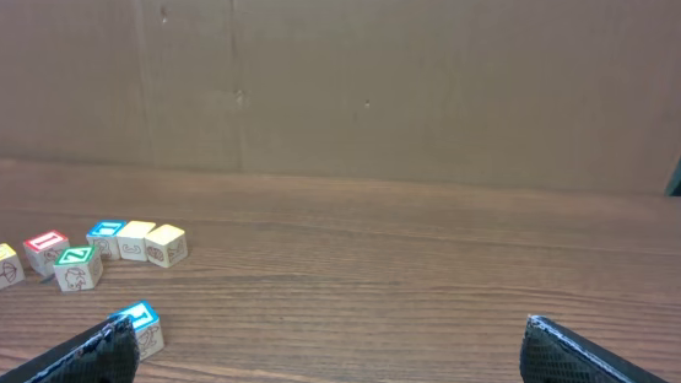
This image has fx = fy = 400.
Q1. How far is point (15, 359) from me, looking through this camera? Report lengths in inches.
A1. 11.6

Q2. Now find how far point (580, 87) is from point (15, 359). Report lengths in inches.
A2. 27.5

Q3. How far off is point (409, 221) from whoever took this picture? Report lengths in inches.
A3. 20.4

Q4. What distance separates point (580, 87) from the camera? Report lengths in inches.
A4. 22.1

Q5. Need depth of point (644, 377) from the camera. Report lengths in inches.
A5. 2.6

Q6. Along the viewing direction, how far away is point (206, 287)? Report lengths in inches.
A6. 15.0

